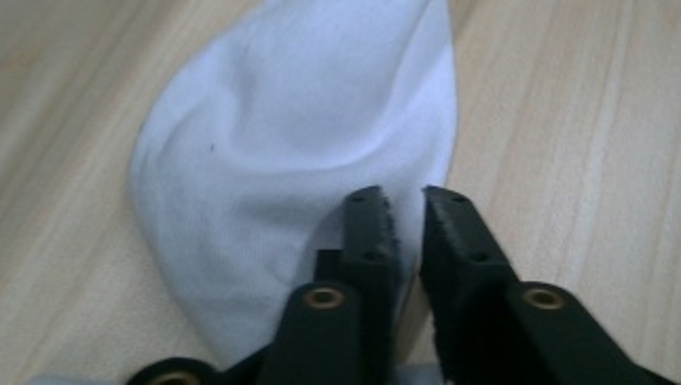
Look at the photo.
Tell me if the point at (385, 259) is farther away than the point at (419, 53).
No

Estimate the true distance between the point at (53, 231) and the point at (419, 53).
10.2 cm

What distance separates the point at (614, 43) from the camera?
13.9 cm

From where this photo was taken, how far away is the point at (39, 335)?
10.9 cm

